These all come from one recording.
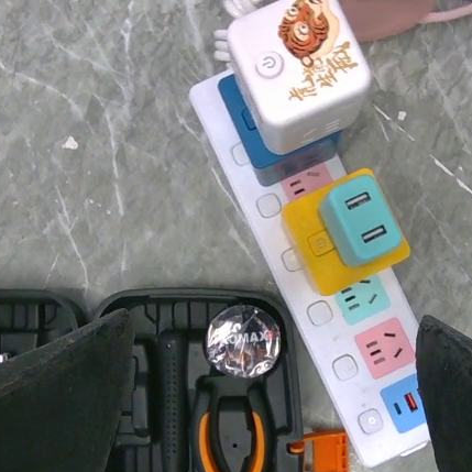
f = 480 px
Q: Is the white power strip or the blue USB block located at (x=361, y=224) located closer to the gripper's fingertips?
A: the blue USB block
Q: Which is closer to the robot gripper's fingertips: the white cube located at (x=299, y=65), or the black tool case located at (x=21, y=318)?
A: the white cube
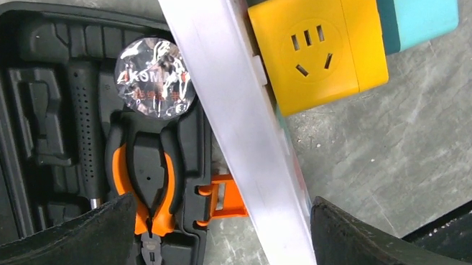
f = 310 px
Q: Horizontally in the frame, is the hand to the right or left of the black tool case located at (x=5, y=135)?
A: right
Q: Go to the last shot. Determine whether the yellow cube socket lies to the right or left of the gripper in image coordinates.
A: right
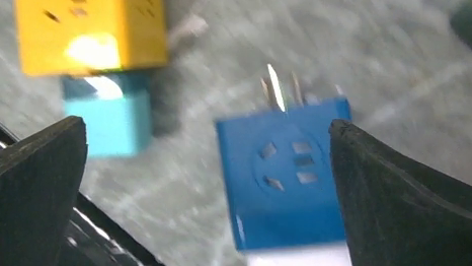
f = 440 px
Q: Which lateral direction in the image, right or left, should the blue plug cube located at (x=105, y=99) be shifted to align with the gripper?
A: right
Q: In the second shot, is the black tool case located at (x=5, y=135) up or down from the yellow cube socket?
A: down
